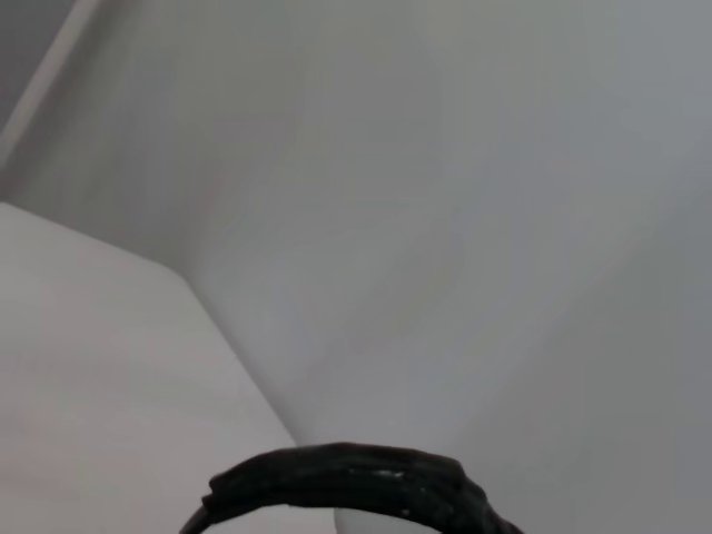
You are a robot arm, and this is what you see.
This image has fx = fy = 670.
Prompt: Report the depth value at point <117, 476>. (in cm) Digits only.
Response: 39.8

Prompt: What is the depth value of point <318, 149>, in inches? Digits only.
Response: 28.9

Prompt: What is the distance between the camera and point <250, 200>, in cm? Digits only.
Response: 78.6

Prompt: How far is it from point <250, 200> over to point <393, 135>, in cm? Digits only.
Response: 20.8

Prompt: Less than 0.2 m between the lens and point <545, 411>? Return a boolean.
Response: false

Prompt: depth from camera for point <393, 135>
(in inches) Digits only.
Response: 26.2

